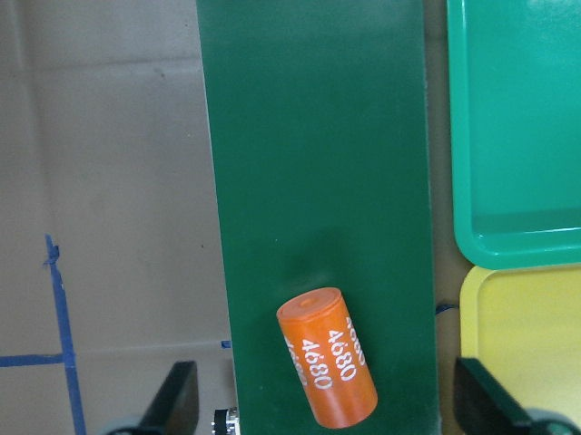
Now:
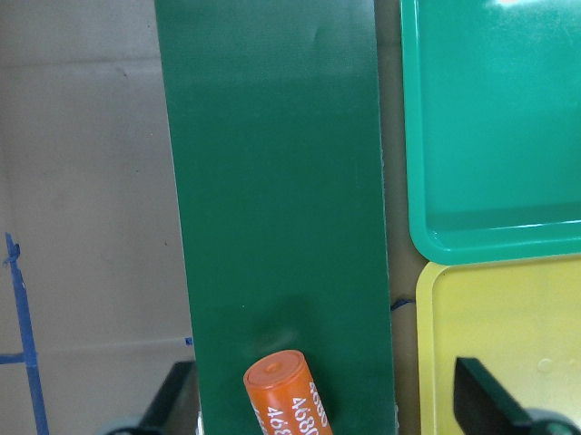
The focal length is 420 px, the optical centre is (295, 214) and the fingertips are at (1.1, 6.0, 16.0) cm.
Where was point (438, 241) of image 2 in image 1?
[483, 244]
